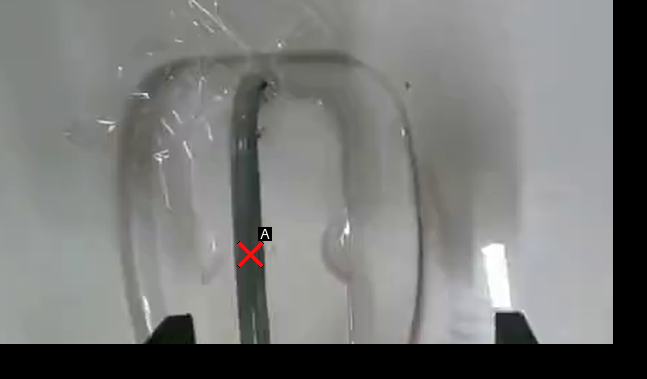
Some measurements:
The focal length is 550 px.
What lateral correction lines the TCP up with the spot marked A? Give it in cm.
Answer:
left 3 centimetres
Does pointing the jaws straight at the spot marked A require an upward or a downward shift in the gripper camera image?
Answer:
up
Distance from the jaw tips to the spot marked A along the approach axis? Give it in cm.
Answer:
2 centimetres
